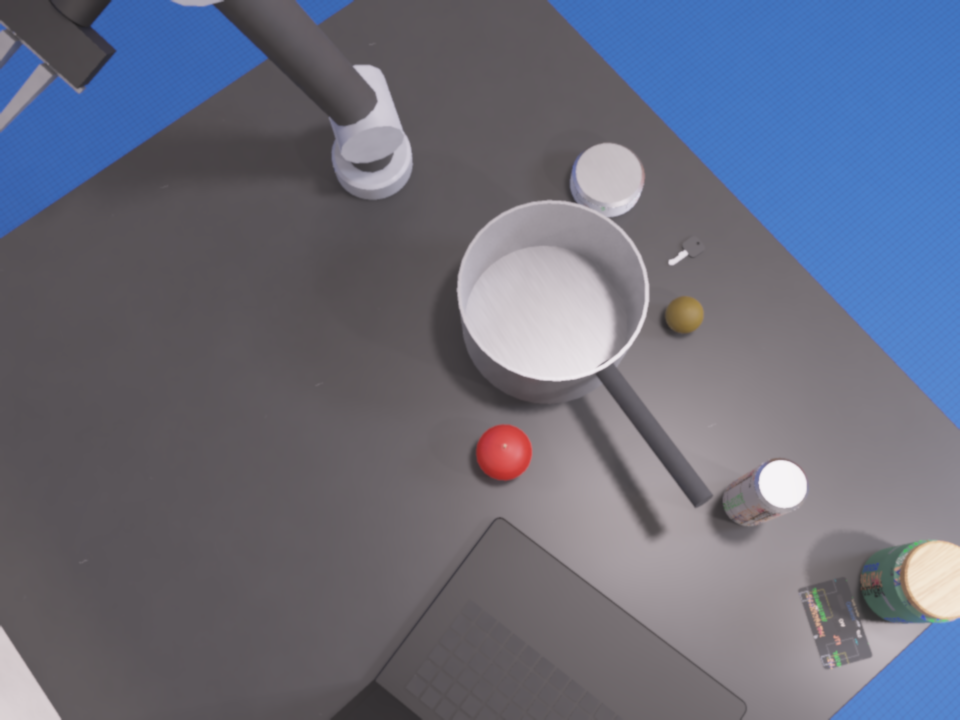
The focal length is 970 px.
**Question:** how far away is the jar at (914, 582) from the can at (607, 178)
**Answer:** 544 millimeters.

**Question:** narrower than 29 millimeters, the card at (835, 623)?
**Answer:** No.

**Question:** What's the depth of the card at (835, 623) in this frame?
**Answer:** 1028 millimeters.

